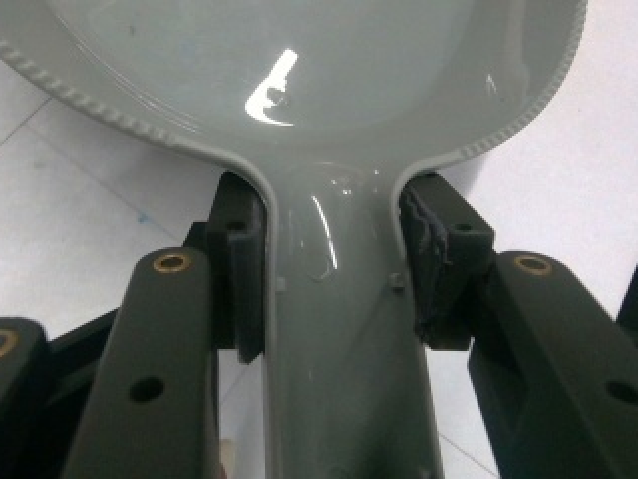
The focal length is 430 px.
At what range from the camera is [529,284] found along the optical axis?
75 millimetres

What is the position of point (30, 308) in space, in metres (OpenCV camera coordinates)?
(-0.075, 0.018, 0.109)

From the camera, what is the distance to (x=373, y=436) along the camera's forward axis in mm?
80

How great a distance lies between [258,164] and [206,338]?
4.7 cm

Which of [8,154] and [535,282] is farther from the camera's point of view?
[8,154]

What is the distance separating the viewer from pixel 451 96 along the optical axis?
5.08 inches

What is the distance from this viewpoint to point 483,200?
0.159 m

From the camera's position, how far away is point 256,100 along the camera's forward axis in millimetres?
117

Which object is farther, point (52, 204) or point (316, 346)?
point (52, 204)

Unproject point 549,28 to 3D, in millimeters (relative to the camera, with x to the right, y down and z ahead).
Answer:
(68, -62, 131)

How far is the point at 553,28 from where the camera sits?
13.0 cm

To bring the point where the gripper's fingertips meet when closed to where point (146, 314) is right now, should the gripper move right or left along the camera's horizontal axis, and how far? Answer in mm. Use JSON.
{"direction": "left", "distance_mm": 26}

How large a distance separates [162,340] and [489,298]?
0.057 m

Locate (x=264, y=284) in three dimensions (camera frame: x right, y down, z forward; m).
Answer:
(-0.011, 0.009, 0.088)

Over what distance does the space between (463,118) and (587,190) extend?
0.089 meters

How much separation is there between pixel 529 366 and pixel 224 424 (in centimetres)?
8.4

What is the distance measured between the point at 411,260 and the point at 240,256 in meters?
0.037

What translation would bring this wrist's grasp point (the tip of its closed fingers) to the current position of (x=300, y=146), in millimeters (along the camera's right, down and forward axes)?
(-5, -20, 5)

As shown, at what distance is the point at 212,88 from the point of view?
0.113 metres

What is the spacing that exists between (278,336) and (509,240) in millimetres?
107

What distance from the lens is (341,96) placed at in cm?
12.5

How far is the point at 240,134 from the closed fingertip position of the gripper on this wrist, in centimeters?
3.1

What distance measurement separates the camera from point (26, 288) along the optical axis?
0.110 metres

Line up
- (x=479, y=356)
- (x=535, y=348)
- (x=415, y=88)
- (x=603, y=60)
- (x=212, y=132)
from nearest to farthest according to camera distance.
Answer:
1. (x=535, y=348)
2. (x=479, y=356)
3. (x=212, y=132)
4. (x=415, y=88)
5. (x=603, y=60)

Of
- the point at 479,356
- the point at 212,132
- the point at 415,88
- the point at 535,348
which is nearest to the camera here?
the point at 535,348

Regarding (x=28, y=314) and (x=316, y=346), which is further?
(x=28, y=314)

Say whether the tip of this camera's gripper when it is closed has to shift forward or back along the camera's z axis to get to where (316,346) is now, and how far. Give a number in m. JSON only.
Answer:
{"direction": "back", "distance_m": 0.021}
